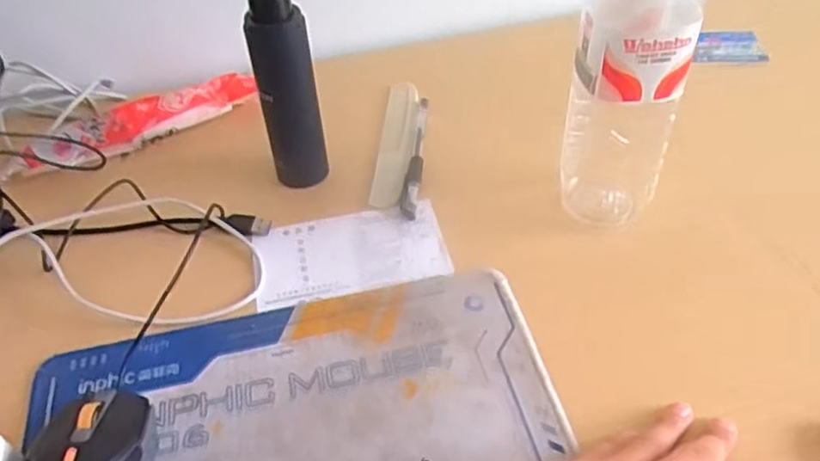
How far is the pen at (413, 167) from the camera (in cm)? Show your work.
Opposite edges: (425, 97), (405, 218)
Real size across the line of sight: about 9.8 cm
Apparent size = sqrt((425 - 405)^2 + (218 - 97)^2) = 123 px
Focal length: about 680 px
Distance from the camera = focal length * real size / apparent size = 680 * 9.8 / 123 = 54.2 cm
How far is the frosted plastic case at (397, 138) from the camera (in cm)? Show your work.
Opposite edges: (408, 82), (383, 208)
Real size across the line of sight: about 10.5 cm
Apparent size = sqrt((408 - 383)^2 + (208 - 82)^2) = 128 px
Distance from the camera = focal length * real size / apparent size = 680 * 10.5 / 128 = 55.8 cm
